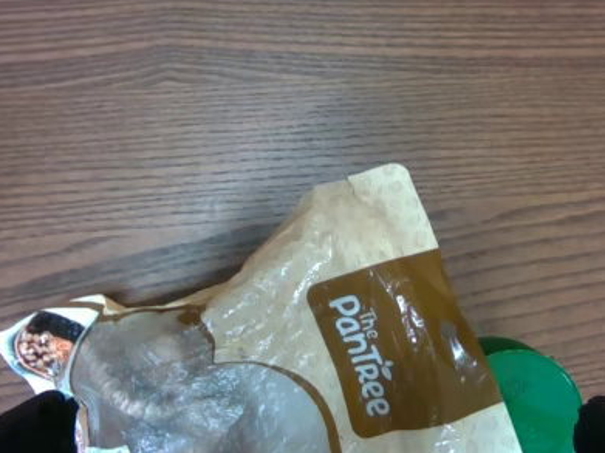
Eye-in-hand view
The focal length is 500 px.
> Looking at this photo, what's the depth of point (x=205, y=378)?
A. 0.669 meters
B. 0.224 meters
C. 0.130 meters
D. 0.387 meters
B
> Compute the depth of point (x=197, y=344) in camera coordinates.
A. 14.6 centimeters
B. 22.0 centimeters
B
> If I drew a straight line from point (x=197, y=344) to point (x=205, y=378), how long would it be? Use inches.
0.6 inches.
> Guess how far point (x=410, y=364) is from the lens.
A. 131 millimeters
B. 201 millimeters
B
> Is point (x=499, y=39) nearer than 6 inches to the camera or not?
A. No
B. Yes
A
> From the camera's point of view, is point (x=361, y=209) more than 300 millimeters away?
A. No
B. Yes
A
